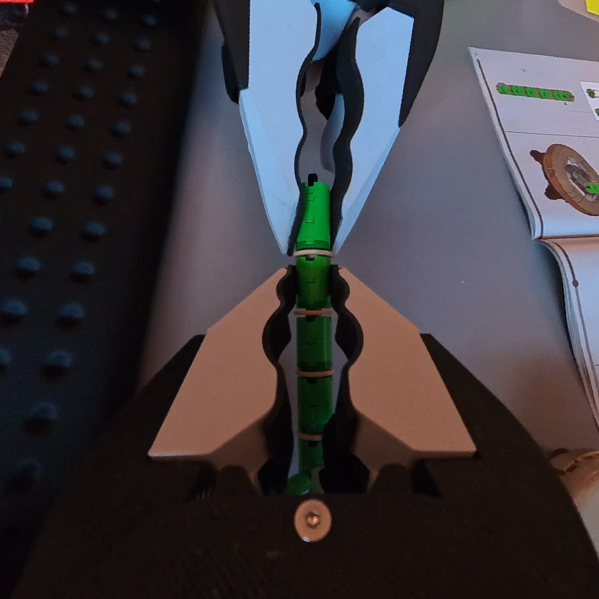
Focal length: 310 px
Need depth of point (68, 247) from the camera. (in centimetres)
I'd say 16.0 centimetres.
Not the pixel distance, the real one: how far is point (551, 450) from point (446, 49), in centimetres?
My estimate is 33.1 centimetres.
how far away is point (126, 220) from the camera in this shot
(in centimetres)
Point (126, 220) sits about 16.8 centimetres away.
Judge whether point (446, 49) lies more than 60 centimetres away from the camera.
No.
How far is point (243, 290) from where the picture was taken, in centimetres?
Estimated at 18.8 centimetres.
